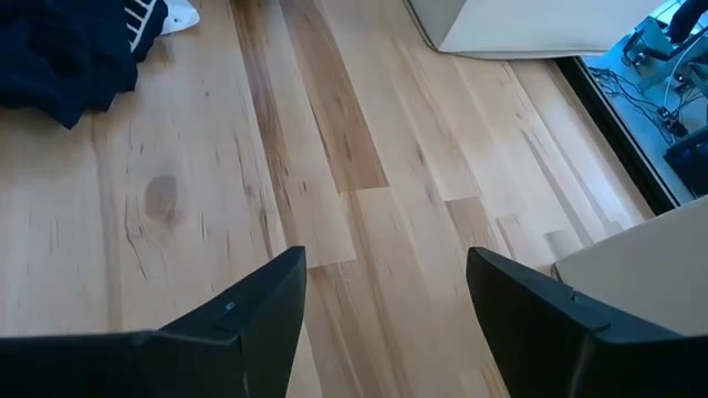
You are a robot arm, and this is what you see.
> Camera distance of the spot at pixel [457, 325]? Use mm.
I'd estimate 242 millimeters.
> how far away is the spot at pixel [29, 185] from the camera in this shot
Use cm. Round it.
I'd say 19 centimeters.
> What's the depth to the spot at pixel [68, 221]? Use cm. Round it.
Its depth is about 19 centimeters.
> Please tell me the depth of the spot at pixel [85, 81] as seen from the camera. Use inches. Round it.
Close to 8 inches.
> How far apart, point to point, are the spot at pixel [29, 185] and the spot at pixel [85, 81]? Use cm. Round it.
6 centimeters or so.
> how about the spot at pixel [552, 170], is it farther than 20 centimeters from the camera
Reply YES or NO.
YES
